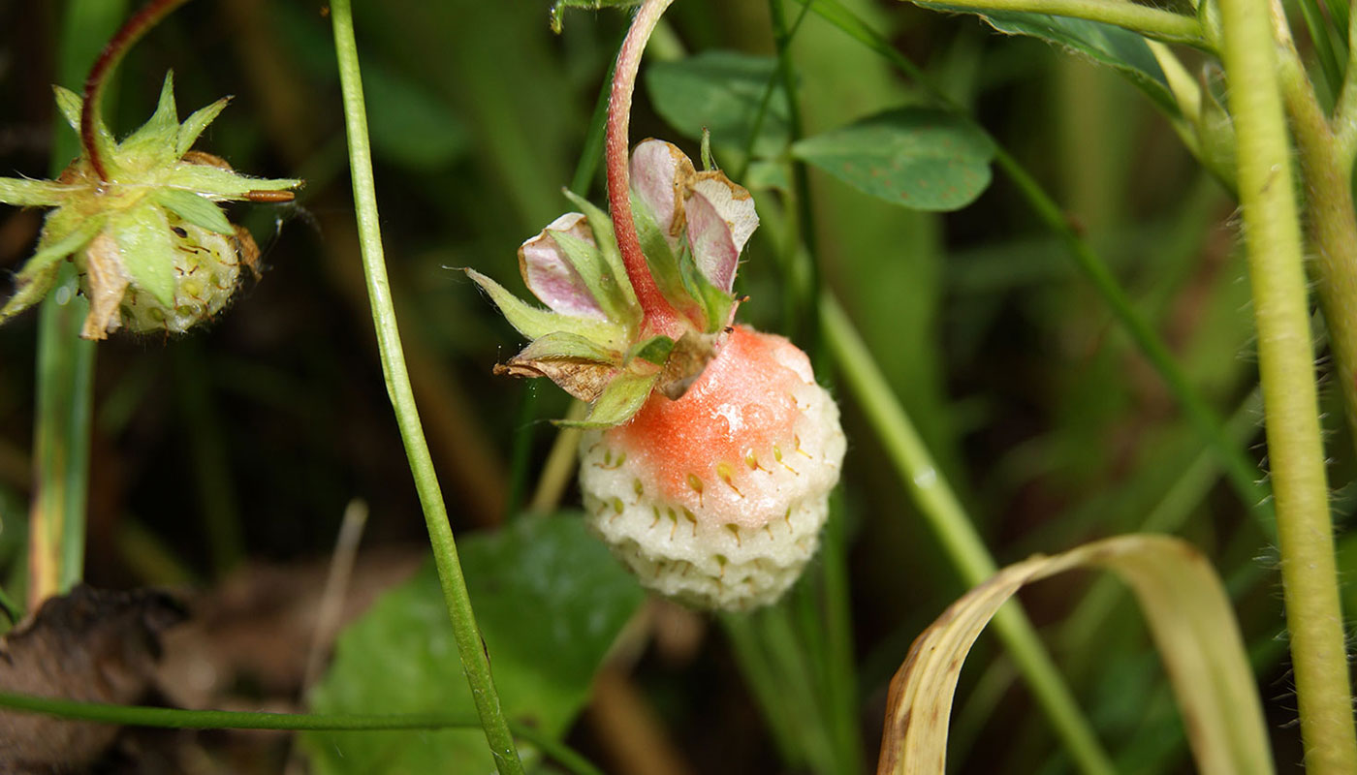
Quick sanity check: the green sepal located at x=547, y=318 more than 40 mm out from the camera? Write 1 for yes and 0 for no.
1
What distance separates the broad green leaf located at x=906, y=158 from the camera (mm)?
90 mm.
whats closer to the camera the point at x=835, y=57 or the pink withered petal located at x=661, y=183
The pink withered petal located at x=661, y=183.
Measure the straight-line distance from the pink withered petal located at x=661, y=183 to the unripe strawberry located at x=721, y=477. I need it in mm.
14 mm.
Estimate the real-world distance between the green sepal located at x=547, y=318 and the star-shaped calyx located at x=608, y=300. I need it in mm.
3 mm.
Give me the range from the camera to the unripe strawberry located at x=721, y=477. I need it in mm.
74 mm.
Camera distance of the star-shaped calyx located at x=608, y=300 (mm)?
75 mm.
